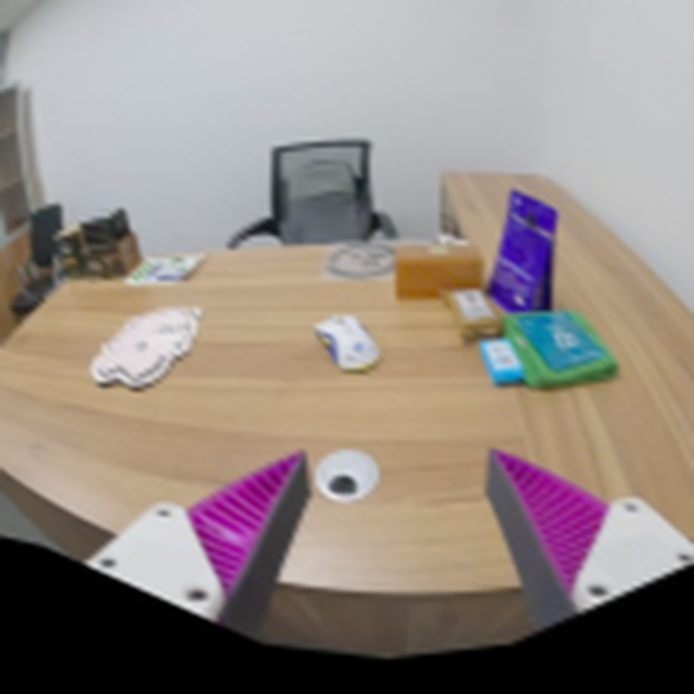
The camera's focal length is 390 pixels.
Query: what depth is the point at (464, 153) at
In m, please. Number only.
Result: 1.669
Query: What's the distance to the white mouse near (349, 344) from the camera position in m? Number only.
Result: 0.541
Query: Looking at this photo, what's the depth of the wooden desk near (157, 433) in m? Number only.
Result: 0.466
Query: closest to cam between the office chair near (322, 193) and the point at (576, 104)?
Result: point at (576, 104)
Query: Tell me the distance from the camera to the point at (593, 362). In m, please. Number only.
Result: 0.453
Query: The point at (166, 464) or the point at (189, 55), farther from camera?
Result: point at (189, 55)
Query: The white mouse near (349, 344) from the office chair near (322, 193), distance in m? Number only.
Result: 1.029
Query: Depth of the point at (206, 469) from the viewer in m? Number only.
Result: 0.420
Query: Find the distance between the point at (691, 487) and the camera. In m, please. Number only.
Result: 0.287
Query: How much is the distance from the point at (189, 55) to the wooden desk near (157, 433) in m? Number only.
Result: 2.032
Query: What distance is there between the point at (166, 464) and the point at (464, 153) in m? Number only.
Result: 1.829
